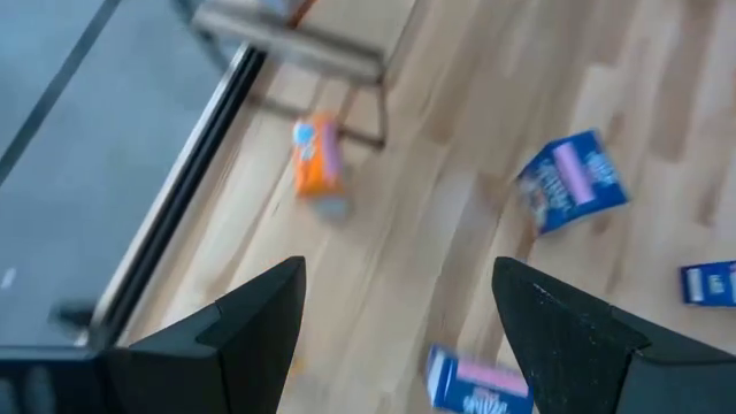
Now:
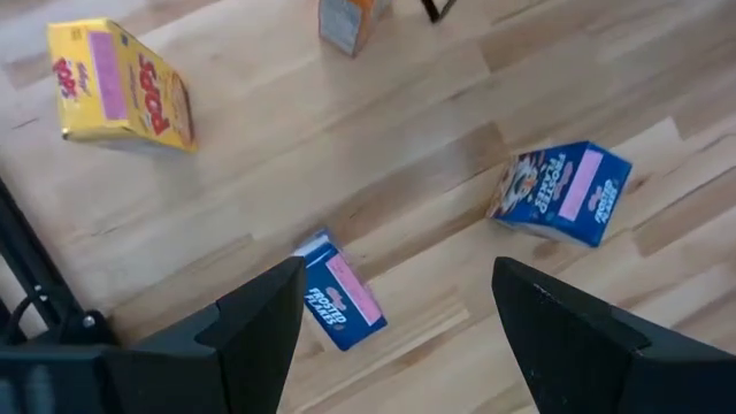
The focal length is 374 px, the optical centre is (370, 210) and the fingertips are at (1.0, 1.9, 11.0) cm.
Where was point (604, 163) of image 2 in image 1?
[577, 144]
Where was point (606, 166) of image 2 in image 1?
[579, 144]
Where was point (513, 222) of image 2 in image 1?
[556, 229]
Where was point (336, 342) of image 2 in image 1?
out of view
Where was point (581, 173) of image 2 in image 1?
[569, 162]
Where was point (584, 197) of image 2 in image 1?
[586, 176]
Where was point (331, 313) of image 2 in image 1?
[493, 406]
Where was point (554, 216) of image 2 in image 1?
[578, 207]
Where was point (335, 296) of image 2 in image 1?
[483, 392]
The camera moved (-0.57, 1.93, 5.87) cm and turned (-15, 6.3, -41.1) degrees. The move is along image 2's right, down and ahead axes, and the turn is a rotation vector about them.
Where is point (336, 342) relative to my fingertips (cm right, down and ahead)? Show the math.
Same point in image 1: out of view, so can't triangulate
Depth by eye: about 26.3 cm
Right of the camera = (x - centre x) * depth / focal length = (336 - 370) * 26.3 / 374 = -2.4 cm
Down from the camera = (y - centre y) * depth / focal length = (342 - 210) * 26.3 / 374 = 9.3 cm
Offset = (right, down, depth) - fingertips = (-2.4, 9.3, 26.3) - (1.0, 1.9, 11.0) = (-3.4, 7.4, 15.3) cm
Would the fingertips close on that exact spot? no
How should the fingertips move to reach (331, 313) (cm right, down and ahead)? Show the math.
Same point in image 1: (493, 406)
Lens distortion: small
Corrected for the turn = (493, 406) rotated by (15, -6.3, 41.1) degrees = (333, 314)
Disparity in x = 333 - 331 = 2 px, too small to triangulate
Depth by eye: about 25.7 cm
Right of the camera = (x - centre x) * depth / focal length = (331 - 370) * 25.7 / 374 = -2.7 cm
Down from the camera = (y - centre y) * depth / focal length = (313 - 210) * 25.7 / 374 = 7.1 cm
Offset = (right, down, depth) - fingertips = (-2.7, 7.1, 25.7) - (1.0, 1.9, 11.0) = (-3.7, 5.2, 14.7) cm
Would the fingertips close on that exact spot? no
